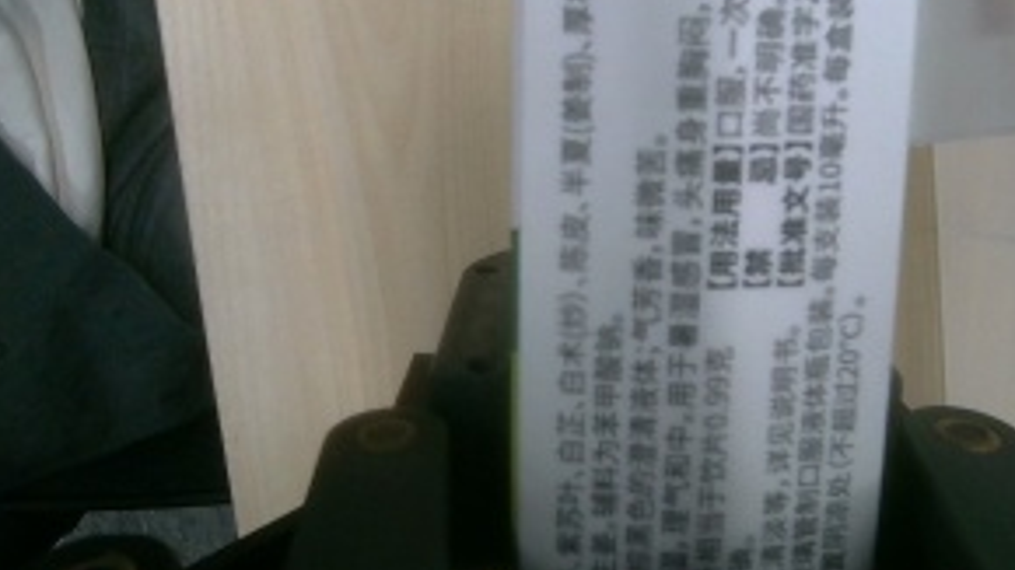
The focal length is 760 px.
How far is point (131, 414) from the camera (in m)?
0.33
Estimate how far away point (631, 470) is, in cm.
6.6
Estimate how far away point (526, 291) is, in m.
0.06
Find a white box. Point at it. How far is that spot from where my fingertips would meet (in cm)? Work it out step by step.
Where the fingertips would meet: pixel (619, 302), depth ≈ 11.2 cm
White box: pixel (719, 243), depth ≈ 6.2 cm
Ahead = object depth - fingertip depth = 6.2 - 11.2 = -5.0 cm
Right of the fingertips ≈ 0.4 cm
Down from the fingertips ≈ -0.8 cm
Total distance = √(ahead² + right² + down²) = √((-5.0)² + 0.4² + (-0.8)²) = 5.1 cm
